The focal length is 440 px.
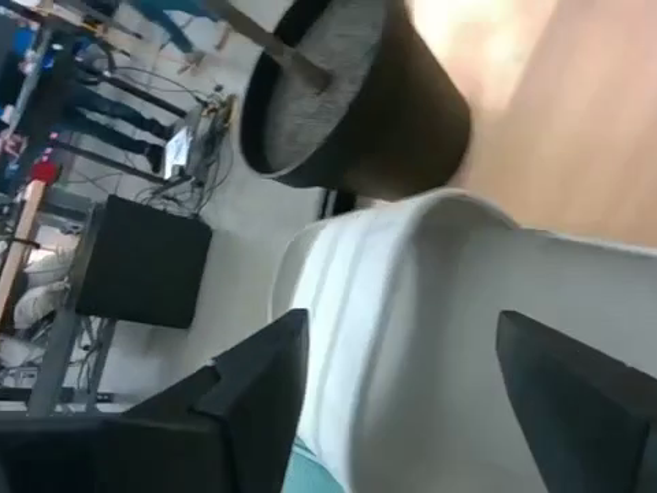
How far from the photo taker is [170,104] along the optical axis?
3.071 metres

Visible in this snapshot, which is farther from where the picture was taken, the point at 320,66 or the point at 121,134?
the point at 121,134

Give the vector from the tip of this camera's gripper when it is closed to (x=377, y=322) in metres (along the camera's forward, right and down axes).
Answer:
(0.018, -0.005, 0.002)

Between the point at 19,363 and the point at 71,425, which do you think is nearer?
the point at 71,425

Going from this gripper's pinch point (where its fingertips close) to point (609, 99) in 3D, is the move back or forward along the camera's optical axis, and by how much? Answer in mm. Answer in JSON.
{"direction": "forward", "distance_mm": 42}

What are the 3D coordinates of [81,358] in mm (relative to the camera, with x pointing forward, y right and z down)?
(2638, -1410, 641)

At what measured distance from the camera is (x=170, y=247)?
2466 mm

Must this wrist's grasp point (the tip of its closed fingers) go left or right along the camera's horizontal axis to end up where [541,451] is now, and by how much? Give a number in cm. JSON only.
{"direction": "right", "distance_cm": 2.2}

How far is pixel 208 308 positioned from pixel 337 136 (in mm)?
2333

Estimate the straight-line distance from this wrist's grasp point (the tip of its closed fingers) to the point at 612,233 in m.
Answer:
0.083

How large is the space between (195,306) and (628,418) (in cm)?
261.2

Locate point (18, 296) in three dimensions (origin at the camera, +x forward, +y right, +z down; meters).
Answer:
(2.374, -1.576, 0.256)

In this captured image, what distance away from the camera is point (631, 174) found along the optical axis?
13.8 cm

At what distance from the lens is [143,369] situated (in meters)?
2.847

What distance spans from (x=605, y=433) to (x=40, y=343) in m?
2.844

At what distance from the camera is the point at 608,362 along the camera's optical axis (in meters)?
0.072

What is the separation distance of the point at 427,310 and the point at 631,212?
0.241 feet

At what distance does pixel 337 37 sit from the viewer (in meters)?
0.213

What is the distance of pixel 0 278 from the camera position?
2.289 meters

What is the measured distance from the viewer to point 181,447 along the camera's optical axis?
0.155 ft

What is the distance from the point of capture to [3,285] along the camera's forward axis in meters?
2.293

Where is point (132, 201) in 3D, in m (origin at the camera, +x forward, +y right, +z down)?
(2.349, -0.999, -0.227)

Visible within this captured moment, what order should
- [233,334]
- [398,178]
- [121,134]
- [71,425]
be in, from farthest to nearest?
[121,134]
[233,334]
[398,178]
[71,425]

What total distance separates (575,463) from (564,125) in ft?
0.434

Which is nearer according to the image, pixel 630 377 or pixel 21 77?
pixel 630 377

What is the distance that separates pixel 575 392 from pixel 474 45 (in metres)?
0.224

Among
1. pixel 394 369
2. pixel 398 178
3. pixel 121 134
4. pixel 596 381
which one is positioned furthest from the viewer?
pixel 121 134
